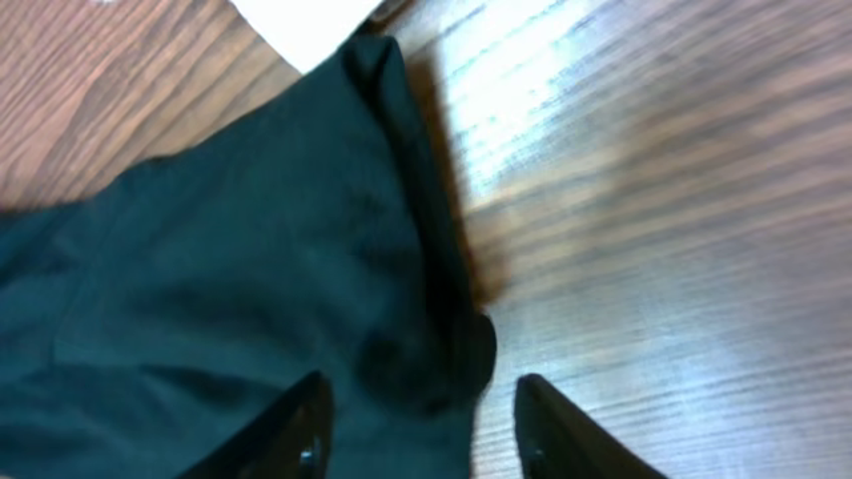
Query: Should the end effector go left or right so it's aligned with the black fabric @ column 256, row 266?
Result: Left
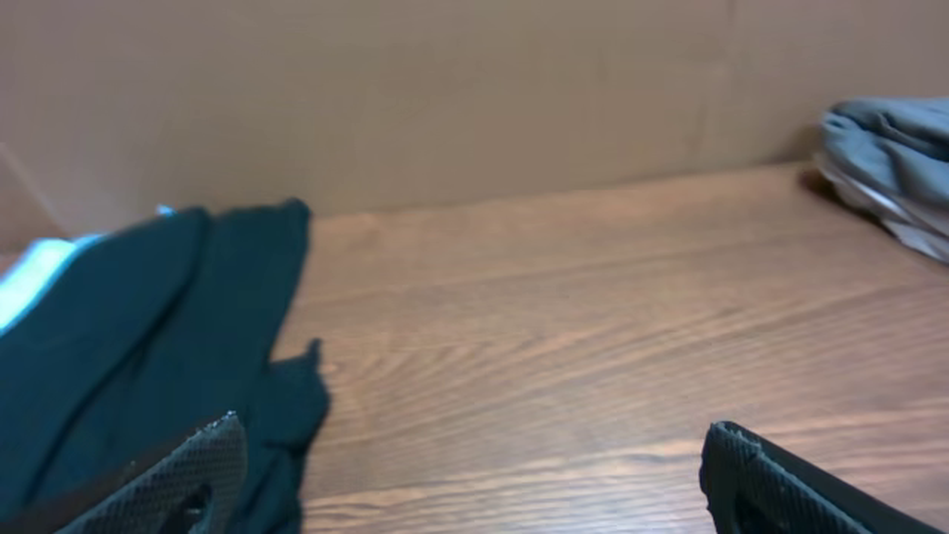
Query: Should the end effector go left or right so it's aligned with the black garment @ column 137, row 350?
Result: Left
